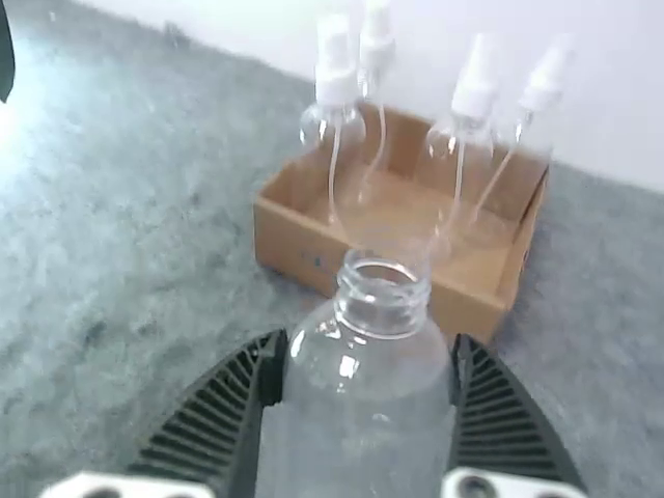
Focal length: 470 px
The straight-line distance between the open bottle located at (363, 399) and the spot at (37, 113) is 441 millimeters.
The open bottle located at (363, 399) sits 112 millimeters from the camera.
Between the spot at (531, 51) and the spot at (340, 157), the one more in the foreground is the spot at (340, 157).
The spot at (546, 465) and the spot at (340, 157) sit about 237 millimeters from each other.
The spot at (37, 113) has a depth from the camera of 417 millimeters.
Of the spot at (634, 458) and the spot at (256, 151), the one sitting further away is the spot at (256, 151).
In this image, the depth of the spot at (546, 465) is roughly 80 millimeters.
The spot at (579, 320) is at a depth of 303 millimeters.
